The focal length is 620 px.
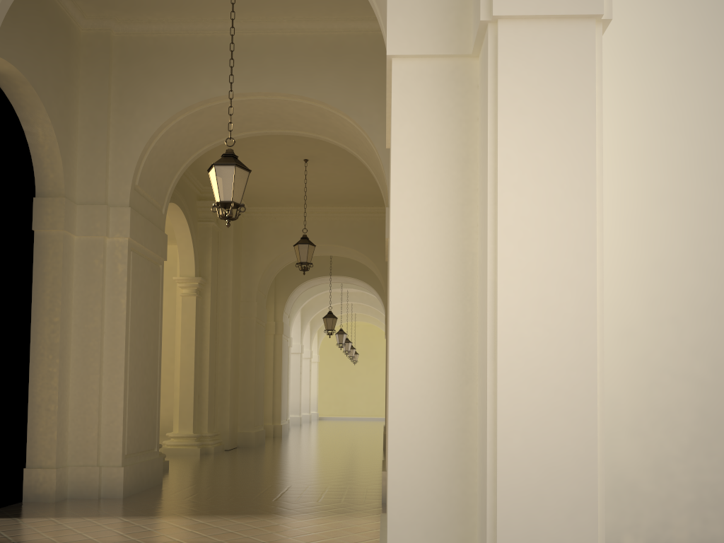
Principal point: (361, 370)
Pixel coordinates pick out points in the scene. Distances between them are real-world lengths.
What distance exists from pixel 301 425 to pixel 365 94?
73.6 feet

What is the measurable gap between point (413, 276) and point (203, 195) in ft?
42.3

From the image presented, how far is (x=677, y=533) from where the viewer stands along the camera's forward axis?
5.12 m

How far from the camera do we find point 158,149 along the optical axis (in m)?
8.98

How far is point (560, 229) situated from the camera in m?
3.47

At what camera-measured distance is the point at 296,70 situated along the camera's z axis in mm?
8603

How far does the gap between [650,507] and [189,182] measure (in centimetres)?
1270

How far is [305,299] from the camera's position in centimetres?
2687

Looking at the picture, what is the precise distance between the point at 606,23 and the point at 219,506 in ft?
21.4

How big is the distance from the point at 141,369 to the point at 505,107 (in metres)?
7.04

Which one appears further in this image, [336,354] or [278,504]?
[336,354]

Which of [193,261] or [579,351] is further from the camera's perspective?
[193,261]

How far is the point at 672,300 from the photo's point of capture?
5.21 metres

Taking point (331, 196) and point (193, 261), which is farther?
point (331, 196)

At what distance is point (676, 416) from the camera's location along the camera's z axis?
517 cm

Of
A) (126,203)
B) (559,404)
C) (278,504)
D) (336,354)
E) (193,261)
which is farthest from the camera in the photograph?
(336,354)

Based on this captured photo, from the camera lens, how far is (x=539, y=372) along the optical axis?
11.3 ft

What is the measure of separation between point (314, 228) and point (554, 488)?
1464 cm

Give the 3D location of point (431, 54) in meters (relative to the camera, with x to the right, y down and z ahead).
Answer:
(0.44, -1.99, 3.91)

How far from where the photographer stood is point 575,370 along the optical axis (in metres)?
3.43

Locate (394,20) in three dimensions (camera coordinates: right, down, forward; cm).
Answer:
(20, -222, 393)

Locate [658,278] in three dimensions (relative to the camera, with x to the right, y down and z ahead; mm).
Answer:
(2501, -770, 5221)

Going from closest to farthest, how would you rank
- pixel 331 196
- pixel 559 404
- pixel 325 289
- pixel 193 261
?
pixel 559 404 < pixel 193 261 < pixel 331 196 < pixel 325 289
